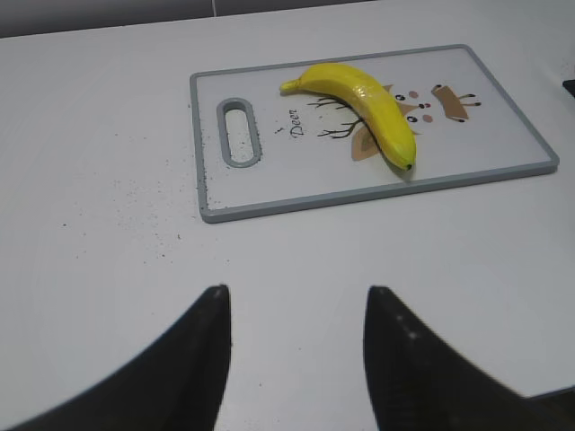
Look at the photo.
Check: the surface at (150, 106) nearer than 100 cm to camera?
Yes.
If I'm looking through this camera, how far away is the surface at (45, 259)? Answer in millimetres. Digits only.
390
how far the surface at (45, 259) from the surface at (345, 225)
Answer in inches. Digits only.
10.5
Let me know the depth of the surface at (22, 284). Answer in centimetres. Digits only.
37.6
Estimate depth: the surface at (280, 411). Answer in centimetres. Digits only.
30.7
